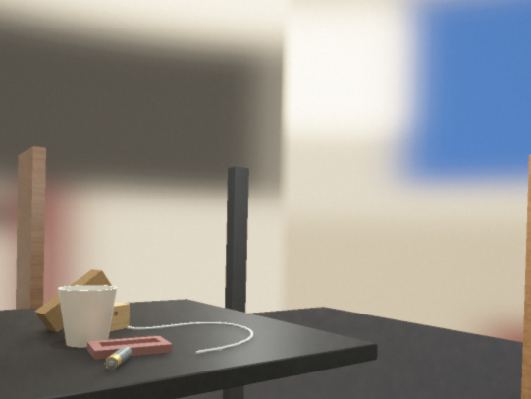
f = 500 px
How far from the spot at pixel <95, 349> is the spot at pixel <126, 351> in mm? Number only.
54

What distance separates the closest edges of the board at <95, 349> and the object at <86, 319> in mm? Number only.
17

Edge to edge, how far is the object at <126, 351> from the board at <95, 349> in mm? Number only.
9

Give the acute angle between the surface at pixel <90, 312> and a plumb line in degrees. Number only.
9

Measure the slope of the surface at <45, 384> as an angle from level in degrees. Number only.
0

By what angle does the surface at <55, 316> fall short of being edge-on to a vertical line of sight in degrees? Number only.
0

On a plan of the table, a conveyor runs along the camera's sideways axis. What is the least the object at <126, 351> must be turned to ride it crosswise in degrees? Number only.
1

